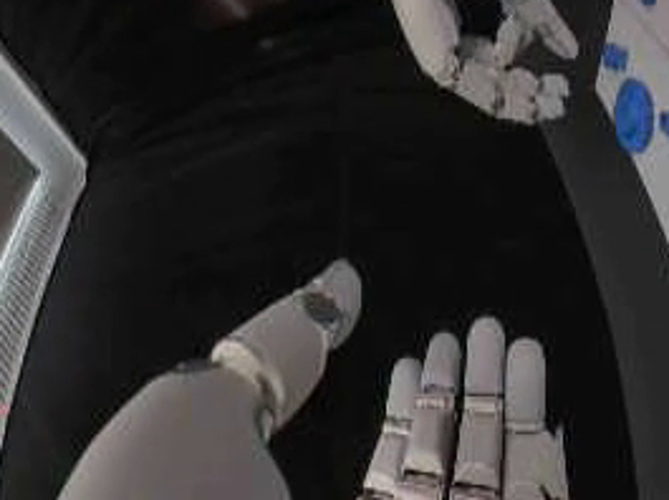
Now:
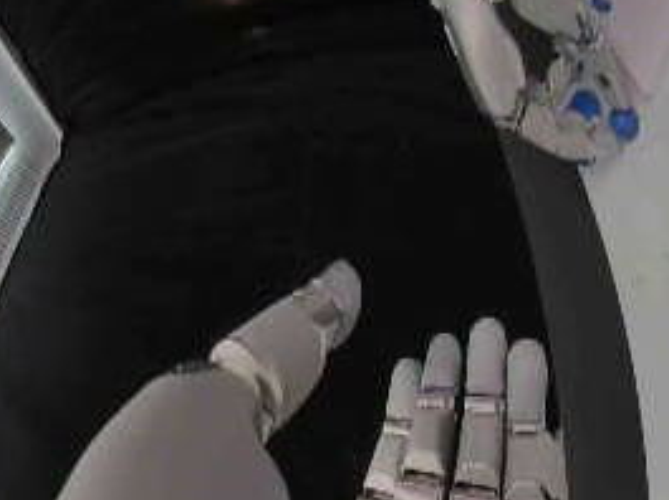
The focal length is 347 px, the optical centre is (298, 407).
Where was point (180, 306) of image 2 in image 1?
[221, 321]
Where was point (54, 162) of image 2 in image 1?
[81, 190]
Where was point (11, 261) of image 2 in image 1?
[43, 290]
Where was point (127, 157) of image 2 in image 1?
[154, 179]
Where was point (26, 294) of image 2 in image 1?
[61, 321]
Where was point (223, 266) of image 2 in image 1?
[262, 277]
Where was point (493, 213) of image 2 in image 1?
[528, 201]
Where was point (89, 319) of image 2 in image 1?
[128, 341]
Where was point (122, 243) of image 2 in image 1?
[156, 263]
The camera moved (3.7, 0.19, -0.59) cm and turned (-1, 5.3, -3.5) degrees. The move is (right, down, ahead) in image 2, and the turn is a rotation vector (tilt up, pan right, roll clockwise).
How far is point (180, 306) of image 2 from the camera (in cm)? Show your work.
Match in image 1: (221, 321)
Lens distortion: too large to triangulate
Depth by eye ~ 82.1 cm
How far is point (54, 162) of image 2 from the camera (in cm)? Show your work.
Match in image 1: (81, 190)
Lens distortion: too large to triangulate
Depth by eye ~ 132.9 cm
